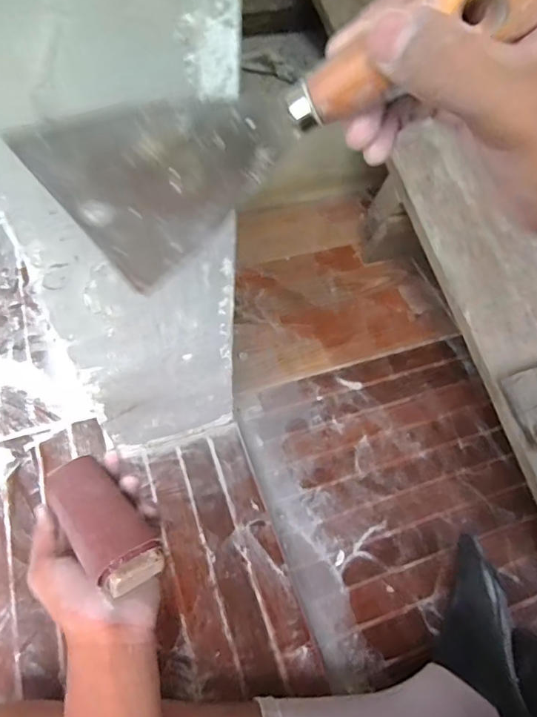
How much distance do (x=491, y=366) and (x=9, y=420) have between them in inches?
24.19

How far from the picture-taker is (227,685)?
453mm

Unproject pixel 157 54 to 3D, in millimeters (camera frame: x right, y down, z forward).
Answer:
(-55, -150, 238)

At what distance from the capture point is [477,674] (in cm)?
46.2

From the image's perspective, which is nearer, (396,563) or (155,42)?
(155,42)

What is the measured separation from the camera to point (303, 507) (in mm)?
590

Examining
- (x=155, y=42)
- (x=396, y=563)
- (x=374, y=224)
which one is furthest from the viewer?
(x=374, y=224)

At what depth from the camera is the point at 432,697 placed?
16.72 inches

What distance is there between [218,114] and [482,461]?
601 mm

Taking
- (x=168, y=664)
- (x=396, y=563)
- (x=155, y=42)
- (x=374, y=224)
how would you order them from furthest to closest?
(x=374, y=224)
(x=396, y=563)
(x=168, y=664)
(x=155, y=42)

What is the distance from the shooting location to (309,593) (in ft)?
1.776

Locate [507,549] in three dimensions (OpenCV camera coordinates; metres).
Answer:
(0.294, 0.235, 0.589)

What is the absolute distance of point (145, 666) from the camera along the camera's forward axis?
1.044 ft

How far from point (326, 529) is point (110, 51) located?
0.519m

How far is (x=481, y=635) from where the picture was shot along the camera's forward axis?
1.555ft

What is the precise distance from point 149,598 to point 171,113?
0.316 metres

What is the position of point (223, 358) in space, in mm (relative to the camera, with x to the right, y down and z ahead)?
(-46, 1, 484)

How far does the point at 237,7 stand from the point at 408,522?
1.816ft

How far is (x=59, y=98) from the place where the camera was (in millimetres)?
237

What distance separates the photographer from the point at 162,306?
39.0 centimetres

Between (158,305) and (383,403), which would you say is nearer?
(158,305)

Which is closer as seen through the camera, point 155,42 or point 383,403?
point 155,42

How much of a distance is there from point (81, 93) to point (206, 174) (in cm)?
9.1
